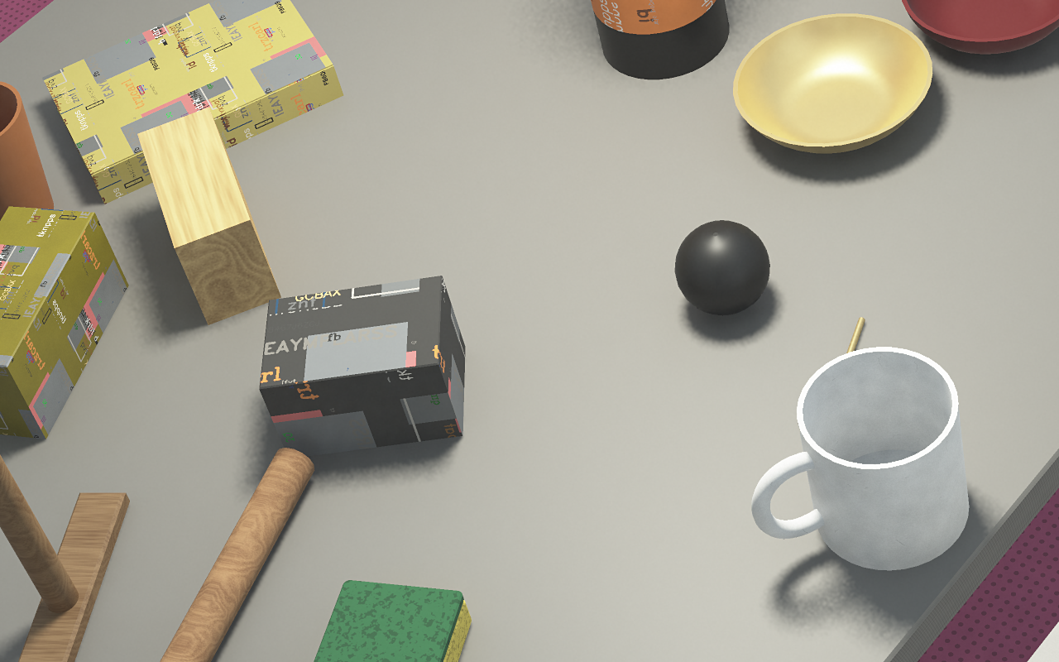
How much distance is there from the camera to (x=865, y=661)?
47.91 inches

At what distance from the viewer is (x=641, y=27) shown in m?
1.533

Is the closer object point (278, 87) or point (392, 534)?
point (392, 534)

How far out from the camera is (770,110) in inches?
59.37

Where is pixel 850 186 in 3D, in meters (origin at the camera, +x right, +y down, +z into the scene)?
(0.200, -0.090, 1.458)

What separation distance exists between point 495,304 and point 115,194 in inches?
12.04

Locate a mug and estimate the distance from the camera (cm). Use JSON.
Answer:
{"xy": [876, 428], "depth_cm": 129.1}

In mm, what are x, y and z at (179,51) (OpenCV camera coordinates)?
(-247, -197, 1645)

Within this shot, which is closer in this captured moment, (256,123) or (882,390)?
(882,390)

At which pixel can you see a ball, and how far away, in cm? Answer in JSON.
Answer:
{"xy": [722, 267], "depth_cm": 136.4}

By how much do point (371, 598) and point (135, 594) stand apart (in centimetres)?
15.8

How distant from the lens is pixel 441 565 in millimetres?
1318

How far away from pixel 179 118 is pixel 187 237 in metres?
0.116

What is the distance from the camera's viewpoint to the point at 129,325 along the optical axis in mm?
1504

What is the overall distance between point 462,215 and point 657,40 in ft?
0.575

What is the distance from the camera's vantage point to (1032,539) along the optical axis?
2089mm

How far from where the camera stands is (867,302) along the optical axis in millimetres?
1389

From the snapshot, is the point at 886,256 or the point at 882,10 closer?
the point at 886,256

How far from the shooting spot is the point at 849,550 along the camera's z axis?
125.4 cm
